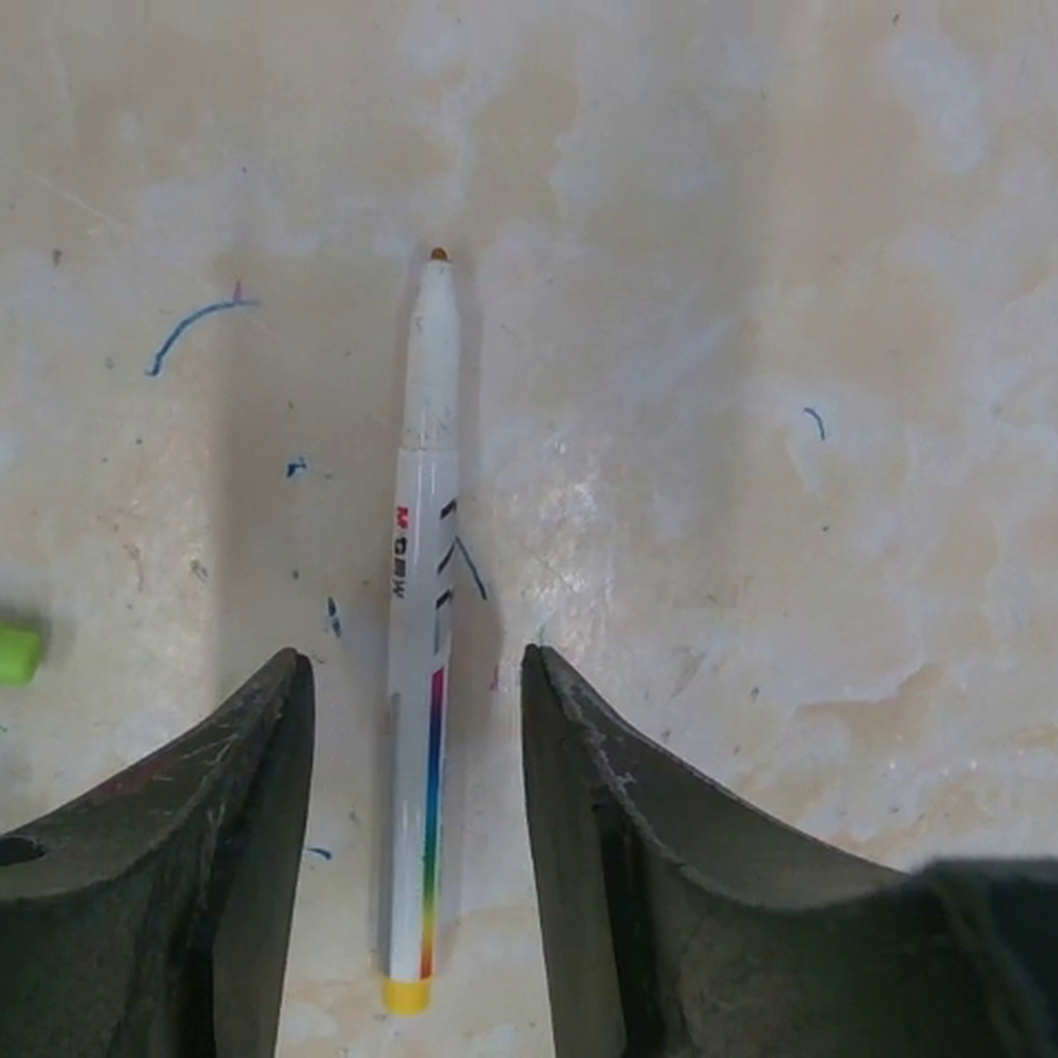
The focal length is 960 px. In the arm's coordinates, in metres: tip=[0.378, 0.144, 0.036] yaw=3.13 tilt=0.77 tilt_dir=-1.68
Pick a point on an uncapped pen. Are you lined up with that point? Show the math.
Uncapped pen: pixel (422, 640)
Where the gripper would land if it went straight down: (411, 646)
Error right in the image ~ 0.002 m
Error up in the image ~ 0.001 m
Image right, in the arm's axes = (cos(yaw), sin(yaw)) = (cos(3.13), sin(3.13)) = (-1.000, 0.012)
Image up, in the arm's axes = (-sin(yaw), cos(yaw)) = (-0.012, -1.000)
Move = error right * image right + error up * image up = 0.002 * (-1.000, 0.012) + 0.001 * (-0.012, -1.000) = (-0.002, -0.001) m
Target = tip + move = (0.378, 0.144) + (-0.002, -0.001) = (0.376, 0.143) m
Length of the move = sqrt((-0.002)**2 + (-0.001)**2) = 0.002 m
Lined up (within 0.02 m)? 0.002 < 0.02, so yes
